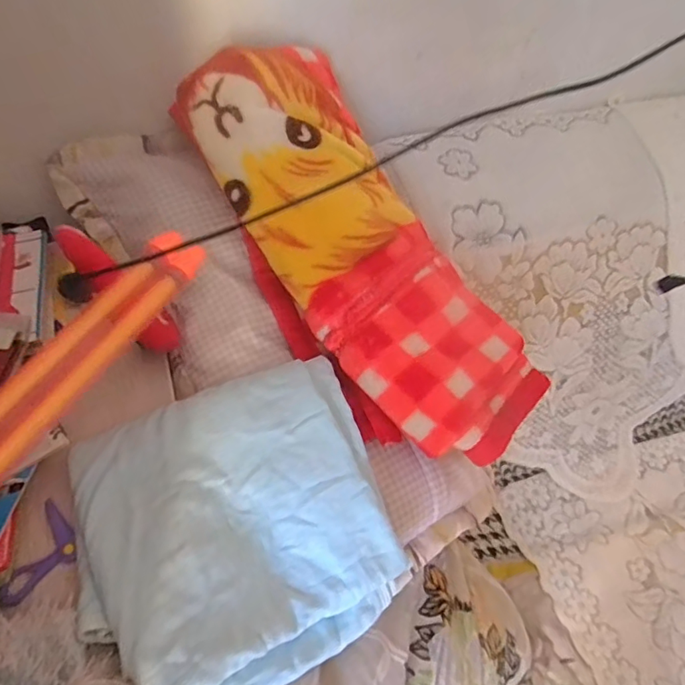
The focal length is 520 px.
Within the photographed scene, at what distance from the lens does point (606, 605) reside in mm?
877

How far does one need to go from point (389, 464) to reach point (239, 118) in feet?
1.47

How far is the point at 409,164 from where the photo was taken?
828 millimetres

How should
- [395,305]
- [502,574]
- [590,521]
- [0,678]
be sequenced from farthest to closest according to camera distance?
[590,521] → [502,574] → [395,305] → [0,678]

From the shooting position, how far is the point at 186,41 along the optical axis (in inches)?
29.19

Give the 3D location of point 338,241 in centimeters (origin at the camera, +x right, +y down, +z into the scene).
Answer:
(-0.4, -11.8, 61.4)

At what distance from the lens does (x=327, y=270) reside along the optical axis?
603mm

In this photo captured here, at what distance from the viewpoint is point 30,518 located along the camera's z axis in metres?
0.54

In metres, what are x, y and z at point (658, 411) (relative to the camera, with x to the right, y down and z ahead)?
(0.674, 0.147, 1.120)

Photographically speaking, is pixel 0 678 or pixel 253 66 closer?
pixel 0 678

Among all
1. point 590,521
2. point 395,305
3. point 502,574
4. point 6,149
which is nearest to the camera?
point 395,305

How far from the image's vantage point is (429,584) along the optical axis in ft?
2.14

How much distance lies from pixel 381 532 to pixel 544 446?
576 mm

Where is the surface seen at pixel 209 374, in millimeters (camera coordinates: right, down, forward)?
(-159, 38, 627)

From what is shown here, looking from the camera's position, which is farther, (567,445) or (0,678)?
(567,445)

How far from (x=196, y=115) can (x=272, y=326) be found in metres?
0.27

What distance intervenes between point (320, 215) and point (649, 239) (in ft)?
2.16

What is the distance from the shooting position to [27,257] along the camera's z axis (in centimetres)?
75.6

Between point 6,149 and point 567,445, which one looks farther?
point 567,445

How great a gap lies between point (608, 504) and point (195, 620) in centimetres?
85.6

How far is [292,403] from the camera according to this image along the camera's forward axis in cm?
57.2

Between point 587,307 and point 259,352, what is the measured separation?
1.974 ft

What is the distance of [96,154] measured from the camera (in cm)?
73.0
